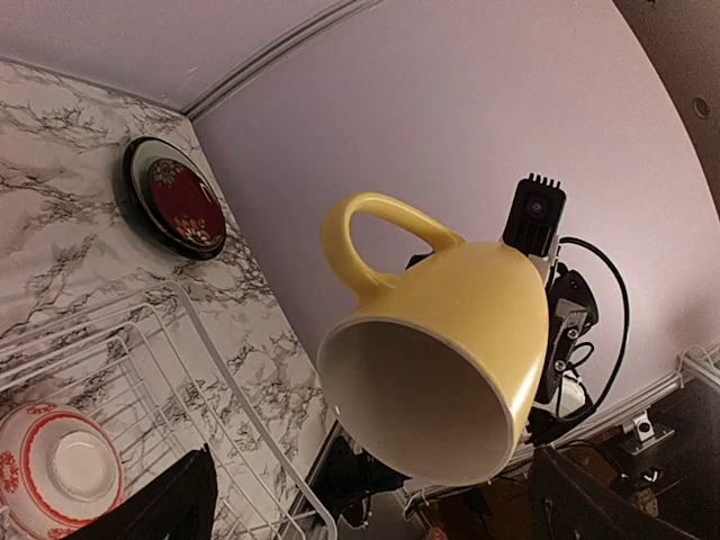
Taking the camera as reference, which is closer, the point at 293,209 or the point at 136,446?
the point at 136,446

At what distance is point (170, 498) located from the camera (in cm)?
6.9

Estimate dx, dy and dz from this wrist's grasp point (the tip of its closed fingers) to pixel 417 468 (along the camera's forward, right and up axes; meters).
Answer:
(0.036, 0.018, -0.019)

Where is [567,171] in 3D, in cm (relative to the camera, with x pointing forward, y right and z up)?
(63.9, 38.3, 20.2)

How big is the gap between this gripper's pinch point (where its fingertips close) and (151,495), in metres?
0.056

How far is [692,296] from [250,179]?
39.10 inches

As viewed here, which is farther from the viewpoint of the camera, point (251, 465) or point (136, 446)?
point (251, 465)

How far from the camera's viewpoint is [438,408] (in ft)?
0.453

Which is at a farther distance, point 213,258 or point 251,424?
point 213,258

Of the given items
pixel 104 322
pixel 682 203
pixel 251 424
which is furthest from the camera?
pixel 682 203

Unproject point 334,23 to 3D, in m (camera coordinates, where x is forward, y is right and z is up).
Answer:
(0.663, -0.067, 0.525)

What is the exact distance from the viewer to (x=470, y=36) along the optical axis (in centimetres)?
62.8

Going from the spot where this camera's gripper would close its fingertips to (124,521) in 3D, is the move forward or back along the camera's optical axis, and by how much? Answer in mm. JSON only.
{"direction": "back", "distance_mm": 38}

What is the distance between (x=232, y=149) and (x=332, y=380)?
29.02 inches

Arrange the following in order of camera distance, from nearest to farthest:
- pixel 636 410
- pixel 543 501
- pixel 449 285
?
1. pixel 543 501
2. pixel 449 285
3. pixel 636 410

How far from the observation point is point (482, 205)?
0.678 m

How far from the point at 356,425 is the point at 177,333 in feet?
1.246

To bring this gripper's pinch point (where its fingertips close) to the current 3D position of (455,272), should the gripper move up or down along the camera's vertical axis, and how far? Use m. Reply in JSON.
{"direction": "up", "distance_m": 0.055}

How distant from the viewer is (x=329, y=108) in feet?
2.290

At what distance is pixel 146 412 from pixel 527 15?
35.81 inches

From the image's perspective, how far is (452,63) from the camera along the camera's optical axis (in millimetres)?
644

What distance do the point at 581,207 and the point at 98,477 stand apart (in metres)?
0.795

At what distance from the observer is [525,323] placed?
4.83 inches

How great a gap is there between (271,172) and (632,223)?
0.741 m

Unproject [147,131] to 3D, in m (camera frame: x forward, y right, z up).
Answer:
(0.549, -0.379, 0.252)

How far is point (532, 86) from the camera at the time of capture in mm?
623

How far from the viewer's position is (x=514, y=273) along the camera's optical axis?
144 millimetres
